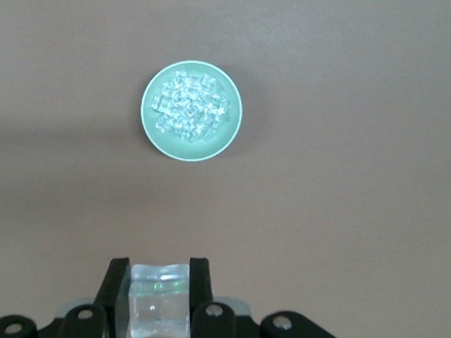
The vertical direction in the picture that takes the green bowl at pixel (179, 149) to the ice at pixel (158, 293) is down.
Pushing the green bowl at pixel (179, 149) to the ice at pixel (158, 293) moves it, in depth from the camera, closer
